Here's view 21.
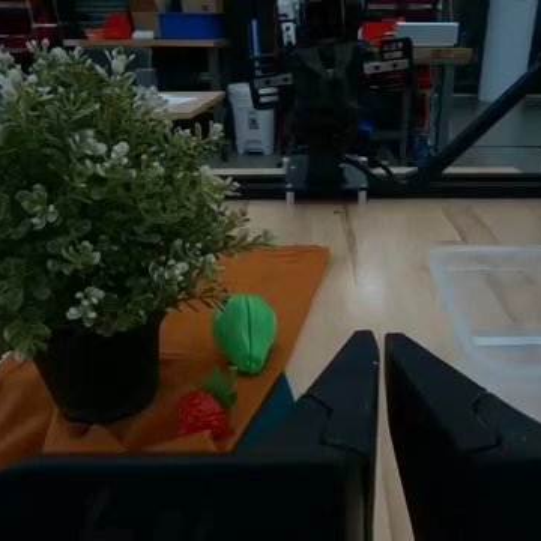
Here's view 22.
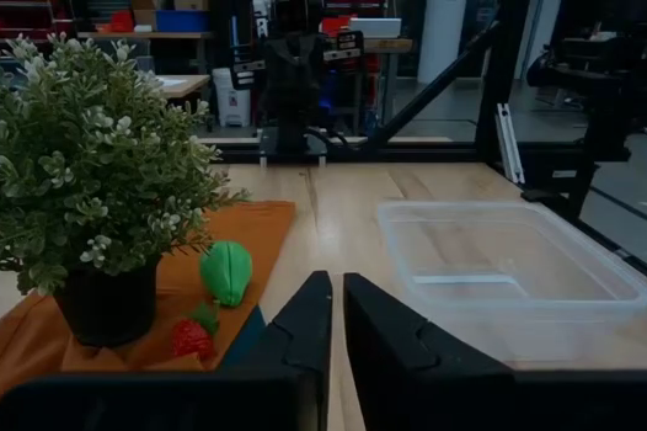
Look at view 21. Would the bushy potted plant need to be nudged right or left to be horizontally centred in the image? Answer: right
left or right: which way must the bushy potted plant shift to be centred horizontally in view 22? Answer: right
